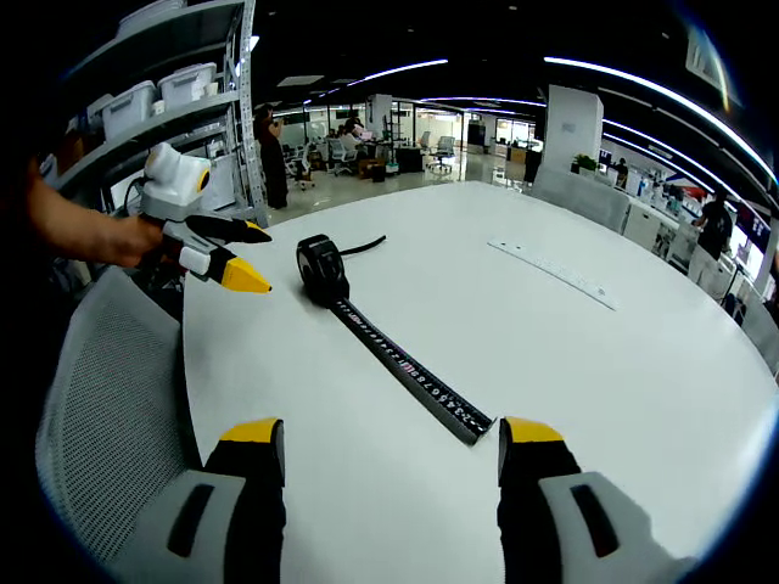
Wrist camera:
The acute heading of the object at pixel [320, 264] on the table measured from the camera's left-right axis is 49°.
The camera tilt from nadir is 54°.
